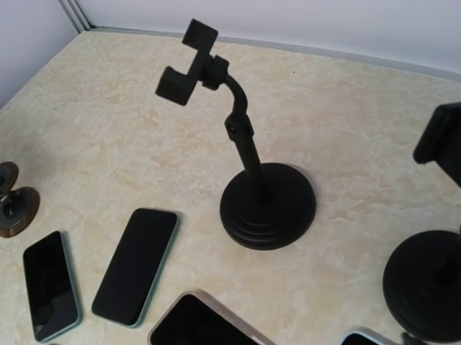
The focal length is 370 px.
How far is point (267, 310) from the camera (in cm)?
35.7
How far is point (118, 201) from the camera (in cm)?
50.0
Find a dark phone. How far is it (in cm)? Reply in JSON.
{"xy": [132, 274], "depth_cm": 41.4}
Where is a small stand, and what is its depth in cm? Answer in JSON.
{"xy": [268, 201], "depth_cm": 41.2}
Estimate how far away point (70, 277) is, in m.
0.434
